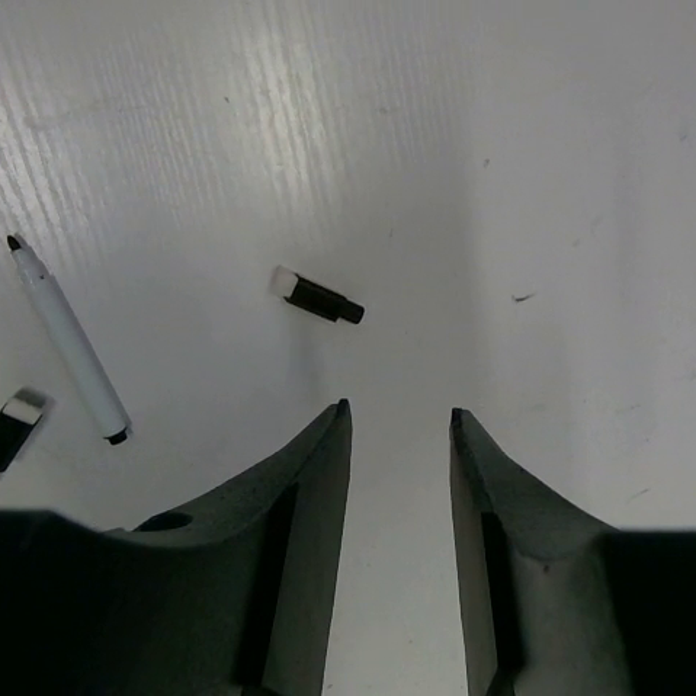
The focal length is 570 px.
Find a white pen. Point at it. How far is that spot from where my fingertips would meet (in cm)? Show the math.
Where the fingertips would meet: at (401, 418), depth ≈ 14.9 cm
White pen: at (50, 302), depth ≈ 21.3 cm
Forward = object depth − fingertip depth = 21.3 − 14.9 = 6.4 cm
Right of the fingertips ≈ -13.5 cm
Down from the fingertips ≈ -3.6 cm
Distance = √(forward² + right² + down²) = √(6.4² + (-13.5)² + (-3.6)²) = 15.4 cm
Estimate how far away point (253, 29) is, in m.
0.212
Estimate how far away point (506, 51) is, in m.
0.249
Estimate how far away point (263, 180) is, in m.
0.229
